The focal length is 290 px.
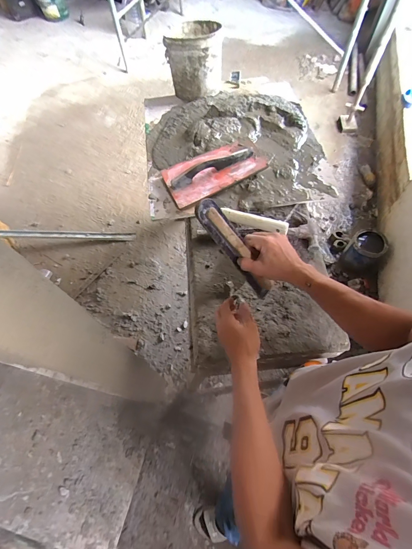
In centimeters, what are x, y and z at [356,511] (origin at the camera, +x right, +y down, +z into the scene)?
(11.2, 17.8, 21.4)

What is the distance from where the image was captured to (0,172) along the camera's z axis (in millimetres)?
2146

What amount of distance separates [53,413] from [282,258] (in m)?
1.421

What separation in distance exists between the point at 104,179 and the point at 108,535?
1983mm

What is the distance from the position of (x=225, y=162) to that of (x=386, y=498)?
0.795m

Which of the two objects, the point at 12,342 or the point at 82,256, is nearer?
the point at 12,342

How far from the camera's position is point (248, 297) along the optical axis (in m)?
0.705

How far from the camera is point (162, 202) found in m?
0.845

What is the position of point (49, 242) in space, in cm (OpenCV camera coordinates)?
(-96.6, -19.8, 176.4)

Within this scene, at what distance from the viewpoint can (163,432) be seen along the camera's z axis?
1.308 metres

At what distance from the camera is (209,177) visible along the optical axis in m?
0.848

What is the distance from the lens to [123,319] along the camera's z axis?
155.5 cm

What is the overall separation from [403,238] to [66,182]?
7.046ft

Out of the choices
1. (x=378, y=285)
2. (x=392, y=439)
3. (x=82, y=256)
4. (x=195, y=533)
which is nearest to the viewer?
(x=392, y=439)

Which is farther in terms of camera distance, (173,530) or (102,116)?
(102,116)

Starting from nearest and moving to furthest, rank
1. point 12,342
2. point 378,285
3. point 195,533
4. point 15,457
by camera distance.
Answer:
point 12,342
point 195,533
point 15,457
point 378,285

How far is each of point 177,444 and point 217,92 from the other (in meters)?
1.470

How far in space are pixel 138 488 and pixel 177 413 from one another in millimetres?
333

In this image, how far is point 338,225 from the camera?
70.37 inches

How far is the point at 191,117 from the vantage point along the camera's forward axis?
974 millimetres

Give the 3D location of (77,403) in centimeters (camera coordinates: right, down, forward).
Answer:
(-63.3, 63.7, 141.5)

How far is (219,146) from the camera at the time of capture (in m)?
0.901

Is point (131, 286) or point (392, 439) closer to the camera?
point (392, 439)
